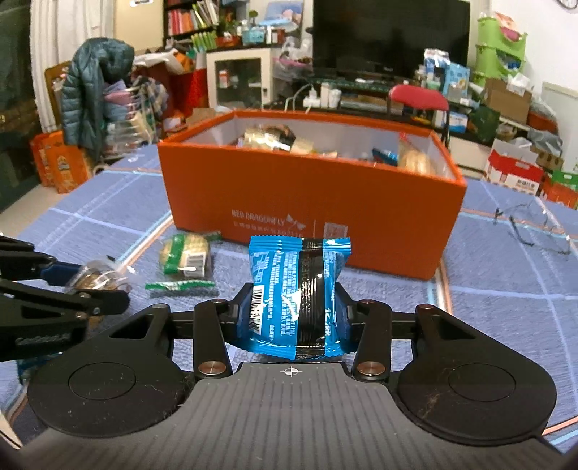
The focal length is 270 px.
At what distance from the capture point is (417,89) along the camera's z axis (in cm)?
107.6

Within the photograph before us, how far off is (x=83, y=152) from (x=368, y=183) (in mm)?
1631

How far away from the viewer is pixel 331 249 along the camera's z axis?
0.151m

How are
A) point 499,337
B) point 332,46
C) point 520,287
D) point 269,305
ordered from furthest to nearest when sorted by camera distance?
1. point 332,46
2. point 520,287
3. point 499,337
4. point 269,305

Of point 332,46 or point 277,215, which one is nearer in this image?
point 277,215

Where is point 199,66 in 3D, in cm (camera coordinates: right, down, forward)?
(-66.0, -110.8, 154.5)

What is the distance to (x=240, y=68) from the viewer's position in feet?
5.174

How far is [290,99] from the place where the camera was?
1508 millimetres

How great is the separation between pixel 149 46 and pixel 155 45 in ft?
0.177

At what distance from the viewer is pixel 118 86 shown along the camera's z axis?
106.4 centimetres

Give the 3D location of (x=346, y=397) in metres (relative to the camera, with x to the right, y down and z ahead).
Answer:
(0.011, 0.035, 0.047)

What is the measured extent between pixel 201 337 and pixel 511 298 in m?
0.290

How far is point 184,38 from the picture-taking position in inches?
67.26

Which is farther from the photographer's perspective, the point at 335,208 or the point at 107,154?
the point at 107,154

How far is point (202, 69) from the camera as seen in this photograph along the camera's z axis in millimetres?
1567

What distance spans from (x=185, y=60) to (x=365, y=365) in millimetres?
1992

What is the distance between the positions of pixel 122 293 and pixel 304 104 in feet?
4.944

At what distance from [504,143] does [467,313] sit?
1.430 metres

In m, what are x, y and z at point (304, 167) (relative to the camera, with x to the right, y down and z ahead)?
(0.007, -0.046, 0.207)

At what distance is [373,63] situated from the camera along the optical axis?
1450 millimetres

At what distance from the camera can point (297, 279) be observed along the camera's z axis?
13.5 centimetres

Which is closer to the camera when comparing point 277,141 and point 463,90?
point 277,141

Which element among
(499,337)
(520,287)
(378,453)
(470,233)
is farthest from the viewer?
(470,233)
